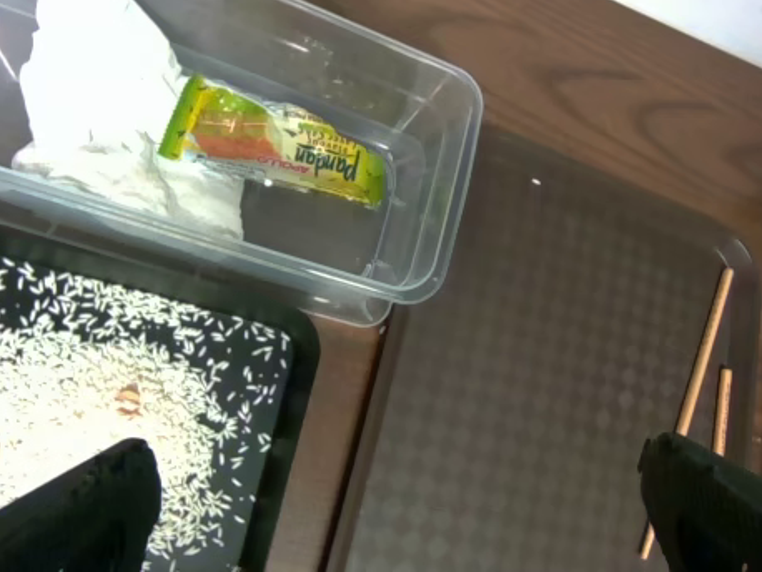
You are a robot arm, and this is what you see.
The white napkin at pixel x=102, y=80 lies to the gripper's left.
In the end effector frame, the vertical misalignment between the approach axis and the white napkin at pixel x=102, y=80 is 4 cm up.
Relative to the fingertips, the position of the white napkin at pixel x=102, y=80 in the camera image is higher.
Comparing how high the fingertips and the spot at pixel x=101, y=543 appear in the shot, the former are higher.
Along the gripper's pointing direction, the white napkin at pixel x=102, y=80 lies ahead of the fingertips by 24 cm.
